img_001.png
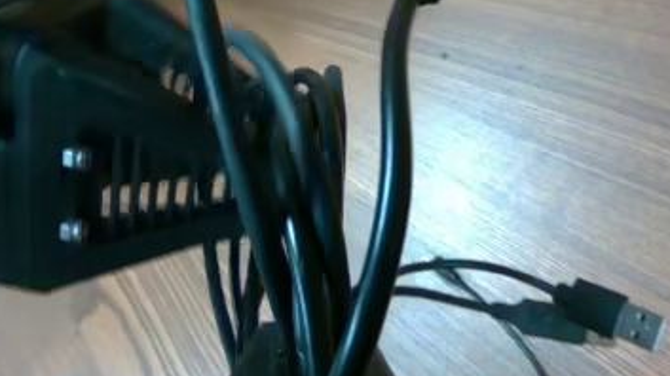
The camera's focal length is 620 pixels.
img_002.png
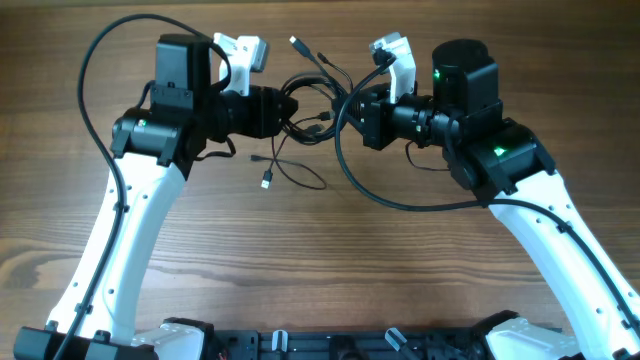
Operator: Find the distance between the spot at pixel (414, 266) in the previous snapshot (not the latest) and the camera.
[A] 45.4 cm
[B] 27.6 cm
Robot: [A] 45.4 cm
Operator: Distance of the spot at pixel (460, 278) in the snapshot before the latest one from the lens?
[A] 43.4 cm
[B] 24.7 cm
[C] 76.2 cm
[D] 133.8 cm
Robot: [A] 43.4 cm
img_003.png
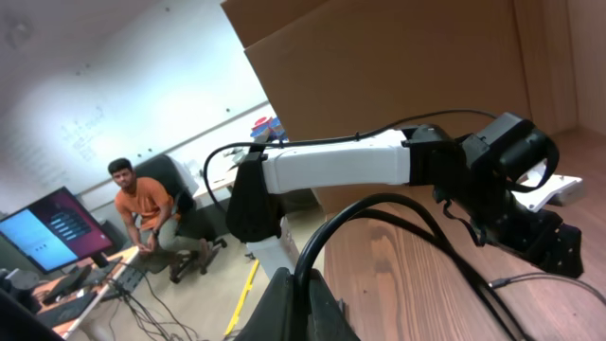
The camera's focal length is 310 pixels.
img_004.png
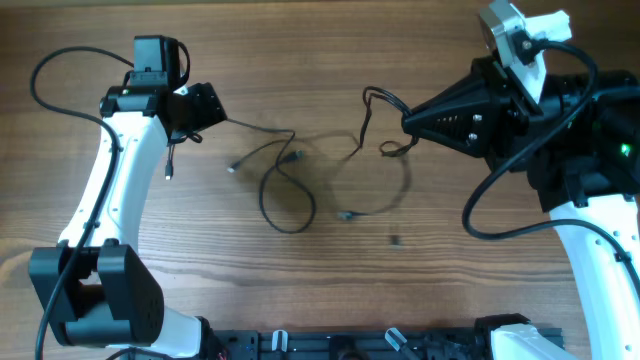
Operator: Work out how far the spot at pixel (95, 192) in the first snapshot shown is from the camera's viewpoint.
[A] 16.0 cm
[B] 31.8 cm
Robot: [A] 16.0 cm
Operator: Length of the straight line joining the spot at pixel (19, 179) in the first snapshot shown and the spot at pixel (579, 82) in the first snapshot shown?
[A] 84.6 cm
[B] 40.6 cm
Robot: [B] 40.6 cm
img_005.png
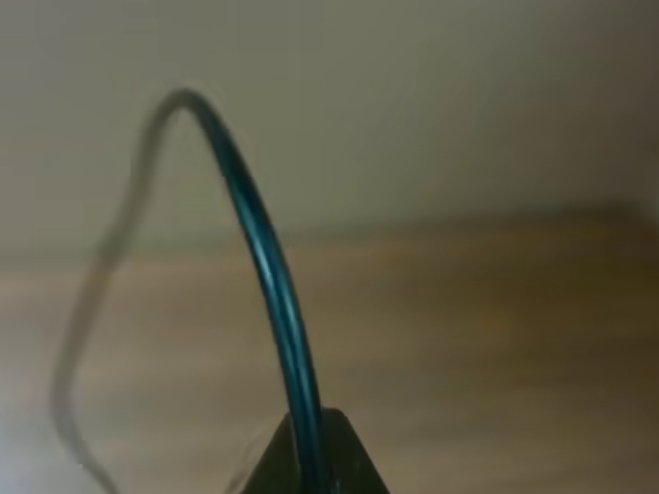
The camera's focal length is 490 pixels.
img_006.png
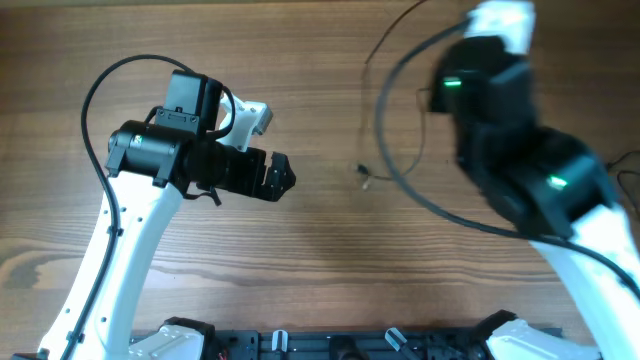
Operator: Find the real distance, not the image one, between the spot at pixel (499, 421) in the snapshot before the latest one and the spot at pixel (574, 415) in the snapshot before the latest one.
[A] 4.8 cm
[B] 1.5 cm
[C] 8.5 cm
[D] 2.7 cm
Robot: [C] 8.5 cm
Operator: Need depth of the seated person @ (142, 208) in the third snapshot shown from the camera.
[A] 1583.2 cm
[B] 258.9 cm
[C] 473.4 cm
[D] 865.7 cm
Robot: [B] 258.9 cm
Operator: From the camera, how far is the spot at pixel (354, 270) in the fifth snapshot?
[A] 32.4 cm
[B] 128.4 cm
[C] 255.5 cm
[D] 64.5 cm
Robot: [D] 64.5 cm
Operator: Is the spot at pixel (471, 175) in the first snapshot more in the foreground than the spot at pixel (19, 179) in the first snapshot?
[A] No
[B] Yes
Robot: [A] No
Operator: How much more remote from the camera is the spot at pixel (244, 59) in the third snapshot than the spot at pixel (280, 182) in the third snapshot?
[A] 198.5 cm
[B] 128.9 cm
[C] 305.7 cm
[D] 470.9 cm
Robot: [A] 198.5 cm
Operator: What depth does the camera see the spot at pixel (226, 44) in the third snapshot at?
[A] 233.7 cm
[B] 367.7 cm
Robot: [A] 233.7 cm
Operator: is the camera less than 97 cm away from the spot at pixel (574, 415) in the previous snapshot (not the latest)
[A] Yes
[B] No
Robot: [A] Yes
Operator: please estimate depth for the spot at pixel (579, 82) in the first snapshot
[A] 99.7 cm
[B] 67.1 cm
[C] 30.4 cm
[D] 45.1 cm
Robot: [D] 45.1 cm
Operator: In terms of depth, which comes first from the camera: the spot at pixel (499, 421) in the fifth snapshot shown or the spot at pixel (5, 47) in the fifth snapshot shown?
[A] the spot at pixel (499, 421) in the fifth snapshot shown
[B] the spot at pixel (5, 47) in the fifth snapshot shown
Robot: [B] the spot at pixel (5, 47) in the fifth snapshot shown
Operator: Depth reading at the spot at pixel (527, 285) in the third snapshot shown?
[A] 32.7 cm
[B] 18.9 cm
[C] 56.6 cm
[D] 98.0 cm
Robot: [C] 56.6 cm
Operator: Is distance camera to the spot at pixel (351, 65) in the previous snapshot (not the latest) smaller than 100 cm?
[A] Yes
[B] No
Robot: [A] Yes
